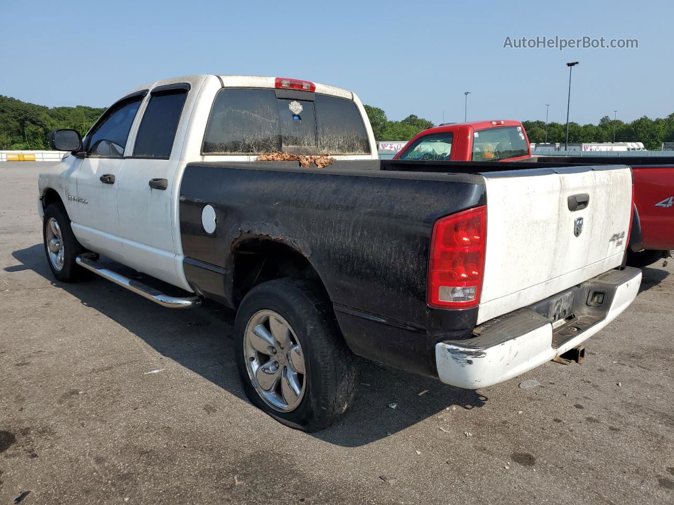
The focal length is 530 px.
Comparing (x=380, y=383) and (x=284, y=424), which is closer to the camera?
(x=284, y=424)

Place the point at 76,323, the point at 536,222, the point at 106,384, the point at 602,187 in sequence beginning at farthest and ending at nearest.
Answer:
the point at 76,323 > the point at 106,384 > the point at 602,187 > the point at 536,222

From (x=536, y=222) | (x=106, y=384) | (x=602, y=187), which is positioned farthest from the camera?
(x=106, y=384)

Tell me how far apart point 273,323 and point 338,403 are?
0.59m

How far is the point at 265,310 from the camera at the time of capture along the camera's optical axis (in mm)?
3018

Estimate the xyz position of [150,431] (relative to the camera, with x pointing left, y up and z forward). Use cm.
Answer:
(104, -100, 295)

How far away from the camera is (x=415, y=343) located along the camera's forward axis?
235cm

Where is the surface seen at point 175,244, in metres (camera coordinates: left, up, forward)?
(1.14, 0.06, 3.72)

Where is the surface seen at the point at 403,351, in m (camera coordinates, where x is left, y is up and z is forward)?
(-0.30, -0.45, 2.40)

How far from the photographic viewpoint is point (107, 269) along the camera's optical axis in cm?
477

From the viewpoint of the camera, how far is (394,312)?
238 centimetres

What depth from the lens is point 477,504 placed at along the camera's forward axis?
2.38m

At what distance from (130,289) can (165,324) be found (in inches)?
23.7

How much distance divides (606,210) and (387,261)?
150 centimetres

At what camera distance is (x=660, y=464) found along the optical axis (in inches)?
106

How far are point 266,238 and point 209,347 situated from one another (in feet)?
5.13

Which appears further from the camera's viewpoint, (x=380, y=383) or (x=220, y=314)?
(x=220, y=314)

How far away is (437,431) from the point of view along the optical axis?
9.88 feet

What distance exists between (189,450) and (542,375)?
2441mm

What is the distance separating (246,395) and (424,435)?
1.14 meters

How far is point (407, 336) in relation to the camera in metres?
2.37

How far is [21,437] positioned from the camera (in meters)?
2.87

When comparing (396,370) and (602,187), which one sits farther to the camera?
(396,370)
